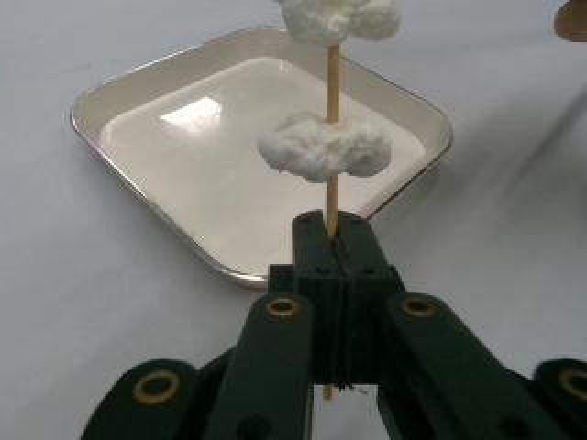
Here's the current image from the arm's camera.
> How far back from the lens is the tray at (200, 173)?
Approx. 19.1 centimetres
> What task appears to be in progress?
Handling a skewer of white, fluffy pieces
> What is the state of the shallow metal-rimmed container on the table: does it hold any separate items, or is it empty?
The container appears to be empty.
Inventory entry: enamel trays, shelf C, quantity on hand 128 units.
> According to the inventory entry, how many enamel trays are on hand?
The inventory entry lists 128 units on hand.
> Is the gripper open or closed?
Closed on a thin stick
